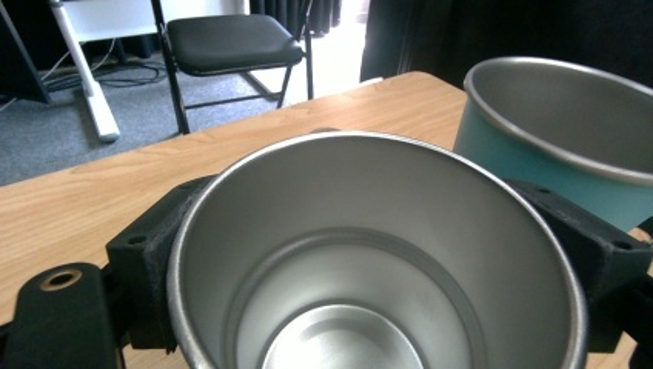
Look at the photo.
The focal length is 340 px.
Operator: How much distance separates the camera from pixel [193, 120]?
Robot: 140.1 cm
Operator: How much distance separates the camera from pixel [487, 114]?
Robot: 11.4 cm
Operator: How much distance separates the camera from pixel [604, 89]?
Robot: 14.8 cm
